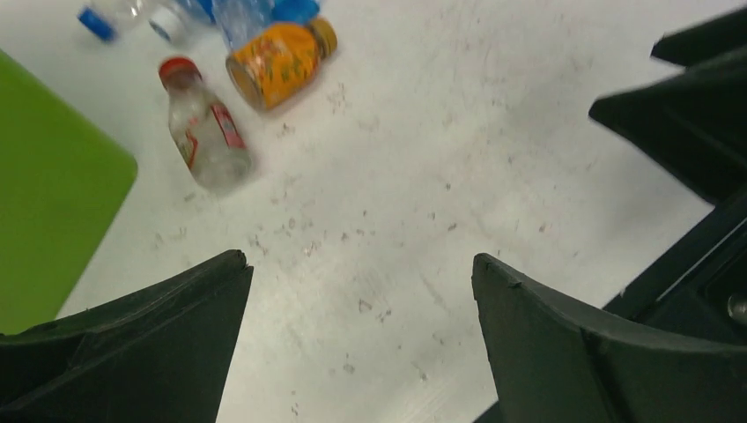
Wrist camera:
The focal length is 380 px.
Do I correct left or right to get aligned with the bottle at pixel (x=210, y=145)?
left
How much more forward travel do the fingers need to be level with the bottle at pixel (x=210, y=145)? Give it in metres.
roughly 0.191 m
